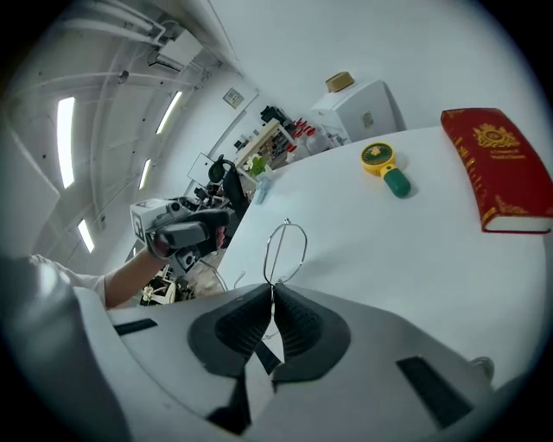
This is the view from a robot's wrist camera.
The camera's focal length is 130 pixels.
Query: For the surface at (375,119) and the surface at (189,294), whose distance to the camera is larger?
A. the surface at (189,294) B. the surface at (375,119)
Result: A.
Query: How far away does the surface at (290,156) sit from the point where this was shot?
A. 152 centimetres B. 682 centimetres C. 251 centimetres D. 414 centimetres
Result: A.
Query: How far into the scene is the surface at (331,156), counting from the camera?
A. 16 centimetres B. 25 centimetres C. 40 centimetres
Result: C.
Query: What's the extra depth of the surface at (200,275) beyond the surface at (257,201)?
A. 487 centimetres B. 237 centimetres C. 56 centimetres D. 115 centimetres
Result: B.
Query: How far into the scene is the surface at (222,106), counting from the camera?
A. 573 centimetres B. 201 centimetres C. 339 centimetres
Result: C.
Query: Quick check: how far is the surface at (200,275) from the surface at (290,156)?
A. 341 centimetres B. 145 centimetres C. 222 centimetres
Result: A.
Query: Quick check: how far is the surface at (331,156) from the surface at (222,106)?
A. 507 centimetres B. 255 centimetres C. 65 centimetres D. 129 centimetres
Result: A.
